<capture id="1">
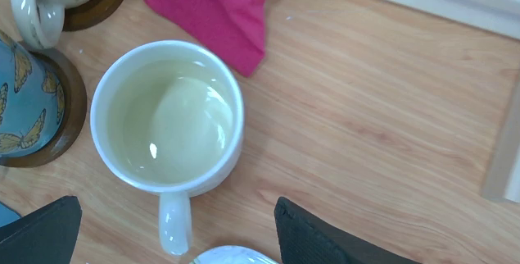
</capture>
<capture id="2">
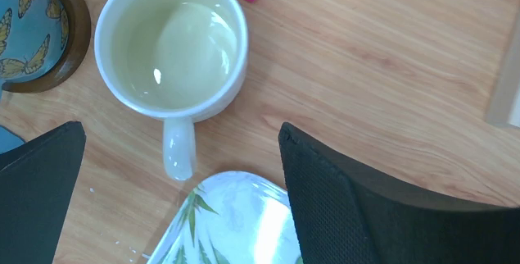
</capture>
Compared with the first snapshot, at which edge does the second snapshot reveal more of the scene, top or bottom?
Bottom

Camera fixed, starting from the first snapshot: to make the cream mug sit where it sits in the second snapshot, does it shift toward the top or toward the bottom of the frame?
Toward the top

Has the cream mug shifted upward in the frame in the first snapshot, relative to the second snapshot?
No

